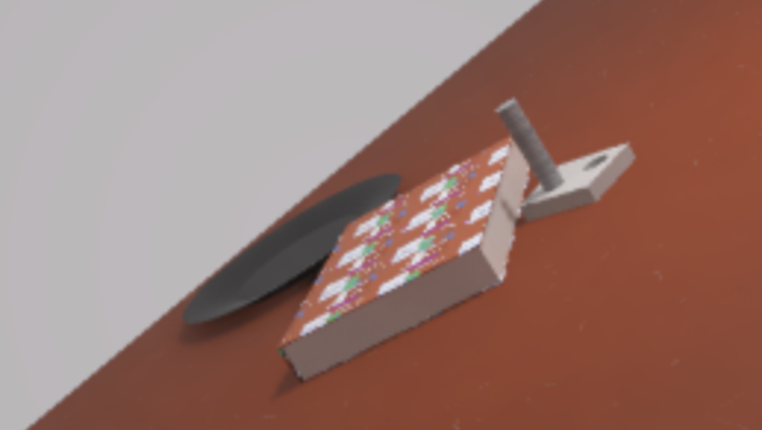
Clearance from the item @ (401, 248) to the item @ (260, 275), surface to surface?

15 millimetres

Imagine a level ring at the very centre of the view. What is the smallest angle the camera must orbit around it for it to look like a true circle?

78°

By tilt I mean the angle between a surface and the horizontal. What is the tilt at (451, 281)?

89°

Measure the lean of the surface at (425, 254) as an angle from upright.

89°

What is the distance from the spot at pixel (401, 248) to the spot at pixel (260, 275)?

342 millimetres

